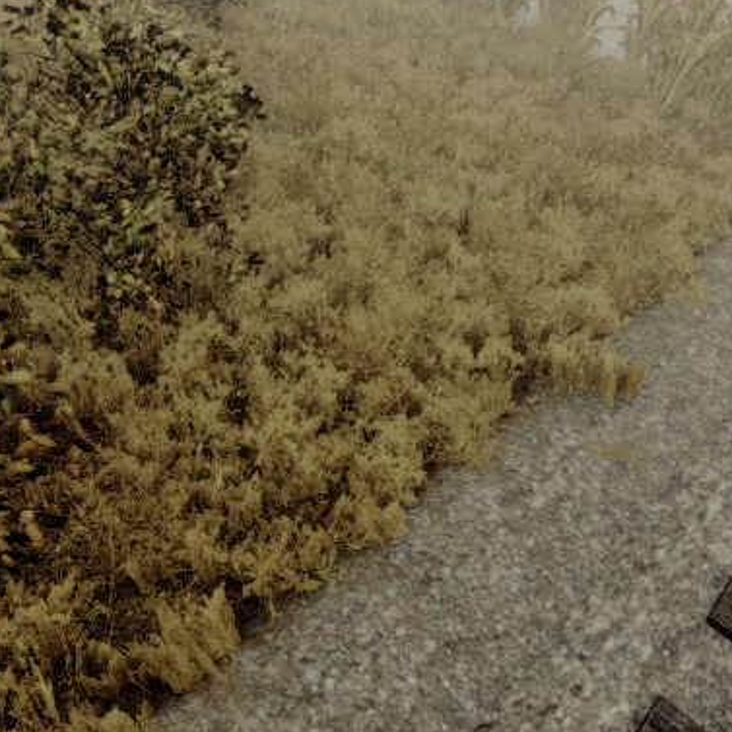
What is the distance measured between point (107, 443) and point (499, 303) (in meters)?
3.69

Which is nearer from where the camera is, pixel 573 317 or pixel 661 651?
pixel 661 651

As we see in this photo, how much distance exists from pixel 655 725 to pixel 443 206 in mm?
5172

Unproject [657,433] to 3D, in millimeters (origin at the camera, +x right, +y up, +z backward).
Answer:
(2180, -543, -4849)

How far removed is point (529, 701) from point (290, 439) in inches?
83.6

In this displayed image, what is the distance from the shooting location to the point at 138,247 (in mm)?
4345

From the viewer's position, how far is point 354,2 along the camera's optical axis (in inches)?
427

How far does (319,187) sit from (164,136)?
2.67 meters

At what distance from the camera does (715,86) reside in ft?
33.2

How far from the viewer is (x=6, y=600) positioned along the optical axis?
3.31 m

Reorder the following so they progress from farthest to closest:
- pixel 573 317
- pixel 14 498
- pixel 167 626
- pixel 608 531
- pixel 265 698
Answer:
pixel 573 317, pixel 608 531, pixel 14 498, pixel 167 626, pixel 265 698

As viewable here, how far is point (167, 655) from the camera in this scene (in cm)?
313

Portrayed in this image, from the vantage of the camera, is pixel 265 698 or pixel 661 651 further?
pixel 661 651

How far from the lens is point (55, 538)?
3.62 metres

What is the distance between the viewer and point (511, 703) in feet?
10.2

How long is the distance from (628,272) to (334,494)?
374 centimetres

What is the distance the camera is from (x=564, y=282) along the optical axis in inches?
260

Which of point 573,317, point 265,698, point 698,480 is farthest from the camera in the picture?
point 573,317

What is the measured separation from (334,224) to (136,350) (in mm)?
2783

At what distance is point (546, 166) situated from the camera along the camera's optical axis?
25.5 feet

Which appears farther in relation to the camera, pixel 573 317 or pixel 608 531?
pixel 573 317

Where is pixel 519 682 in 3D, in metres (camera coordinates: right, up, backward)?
(0.82, -1.71, -3.23)

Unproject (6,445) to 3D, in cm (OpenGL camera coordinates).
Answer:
(-188, -42, -308)
